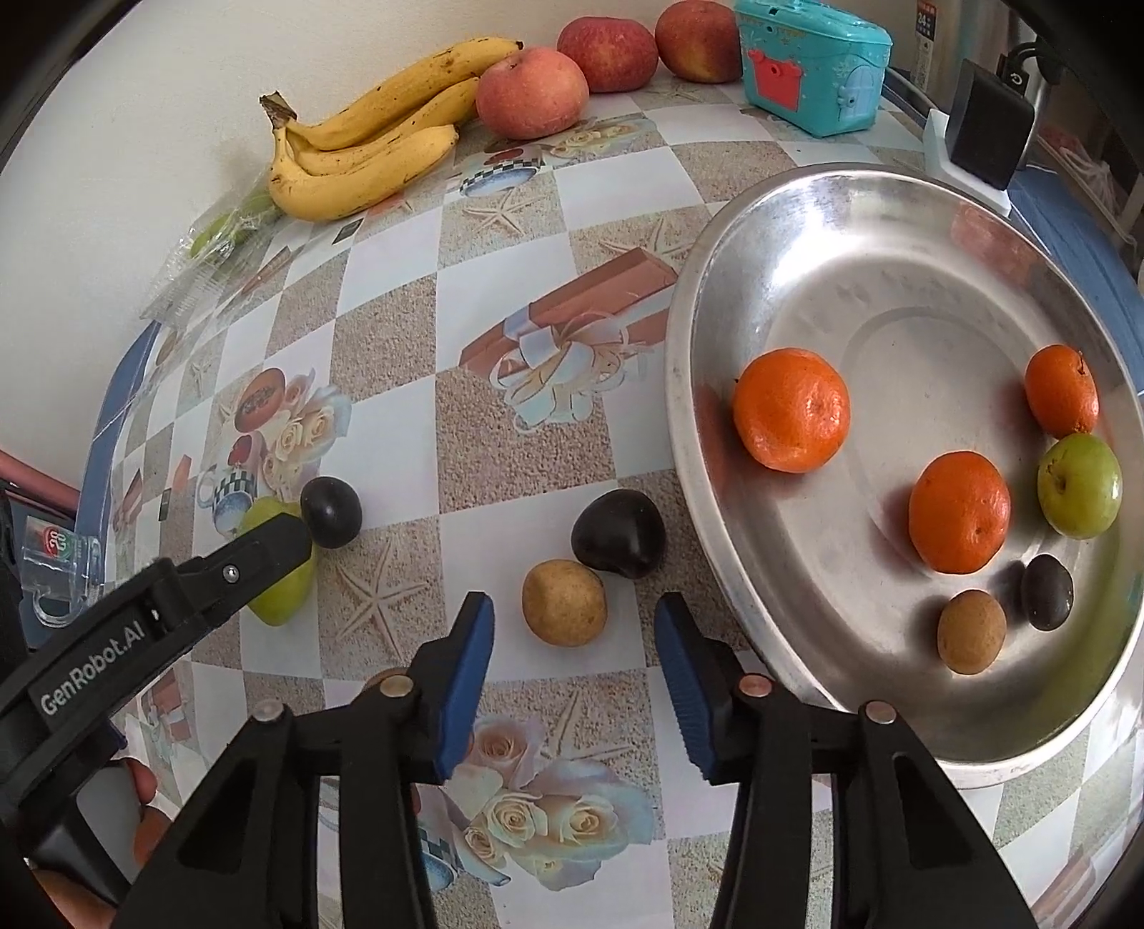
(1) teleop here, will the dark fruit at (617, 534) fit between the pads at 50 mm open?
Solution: Yes.
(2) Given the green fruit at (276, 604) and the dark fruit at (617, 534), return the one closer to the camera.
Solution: dark fruit
